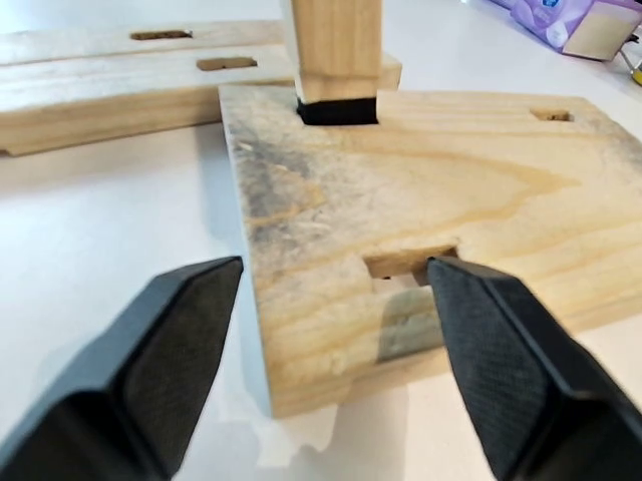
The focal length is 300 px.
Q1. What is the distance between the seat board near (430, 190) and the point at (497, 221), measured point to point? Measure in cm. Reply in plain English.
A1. The estimated distance from the point at (497, 221) to the seat board near (430, 190) is 2.9 cm.

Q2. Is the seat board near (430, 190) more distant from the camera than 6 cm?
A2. Yep

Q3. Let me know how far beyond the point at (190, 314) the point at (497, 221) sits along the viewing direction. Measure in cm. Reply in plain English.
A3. Behind the point at (190, 314), at a greater camera distance, sits the point at (497, 221), by 5.7 cm.

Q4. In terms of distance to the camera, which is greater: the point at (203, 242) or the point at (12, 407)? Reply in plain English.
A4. Between the point at (12, 407) and the point at (203, 242), the one that lies farther from the camera is the point at (203, 242).

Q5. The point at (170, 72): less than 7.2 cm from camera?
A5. Nope

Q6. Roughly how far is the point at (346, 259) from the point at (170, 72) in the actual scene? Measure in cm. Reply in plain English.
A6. The actual distance between the point at (346, 259) and the point at (170, 72) is close to 14.6 cm.

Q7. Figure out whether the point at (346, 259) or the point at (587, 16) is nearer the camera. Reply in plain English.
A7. Looking at the point at (587, 16) and the point at (346, 259), what sits nearer the lens is the point at (346, 259).

